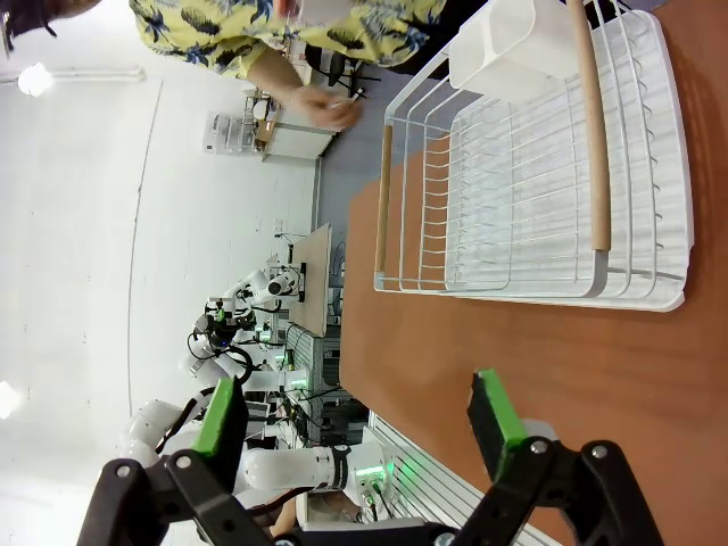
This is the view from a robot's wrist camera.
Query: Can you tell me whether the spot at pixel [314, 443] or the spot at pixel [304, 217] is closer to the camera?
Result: the spot at pixel [314, 443]
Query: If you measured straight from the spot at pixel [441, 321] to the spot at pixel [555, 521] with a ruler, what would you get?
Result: approximately 40 centimetres
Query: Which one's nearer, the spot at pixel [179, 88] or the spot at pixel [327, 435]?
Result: the spot at pixel [327, 435]
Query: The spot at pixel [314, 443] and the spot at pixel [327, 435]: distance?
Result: approximately 9 centimetres
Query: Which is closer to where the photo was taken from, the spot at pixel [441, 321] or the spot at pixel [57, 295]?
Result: the spot at pixel [441, 321]
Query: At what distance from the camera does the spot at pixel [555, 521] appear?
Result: approximately 40 centimetres
